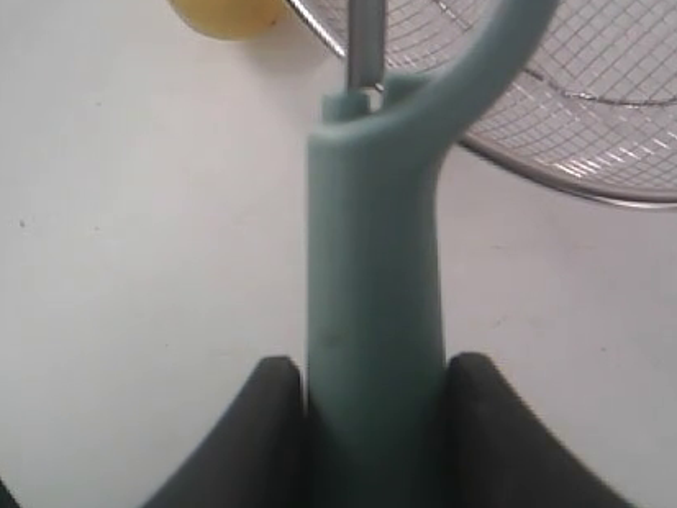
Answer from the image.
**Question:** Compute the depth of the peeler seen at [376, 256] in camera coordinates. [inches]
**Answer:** around 4.0 inches

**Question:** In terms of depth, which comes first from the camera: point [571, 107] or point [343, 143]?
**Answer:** point [343, 143]

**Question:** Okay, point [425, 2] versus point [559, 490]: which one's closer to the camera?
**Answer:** point [559, 490]

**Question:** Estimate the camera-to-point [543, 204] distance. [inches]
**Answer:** around 12.7 inches

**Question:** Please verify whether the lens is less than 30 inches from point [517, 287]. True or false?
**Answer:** true

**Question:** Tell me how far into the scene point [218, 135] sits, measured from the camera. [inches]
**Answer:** around 14.4 inches

